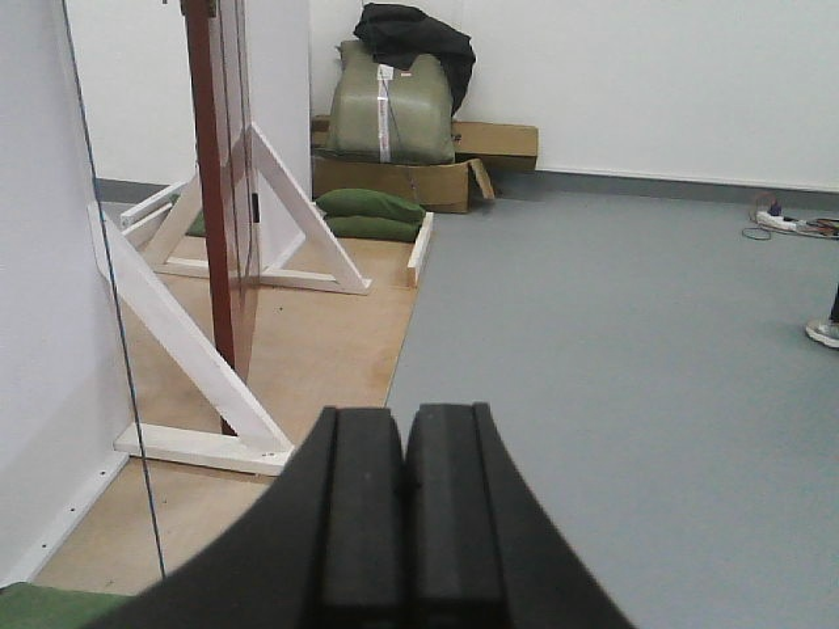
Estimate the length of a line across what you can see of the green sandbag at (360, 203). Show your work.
Actual size ≈ 44.7 cm
Opposite edges: (317, 200), (422, 209)
Size in the image = √((422 - 317)² + (209 - 200)²) = 105 px
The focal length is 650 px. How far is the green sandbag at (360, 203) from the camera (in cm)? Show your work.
Depth = focal length × actual size / size in the image = 650 × 44.7 / 105 = 276.7 cm
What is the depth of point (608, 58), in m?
3.310
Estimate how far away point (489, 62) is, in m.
3.403
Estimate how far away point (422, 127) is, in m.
3.050
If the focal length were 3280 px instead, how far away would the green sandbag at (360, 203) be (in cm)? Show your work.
Depth = focal length × actual size / size in the image = 3280 × 44.7 / 105 = 1396.3 cm
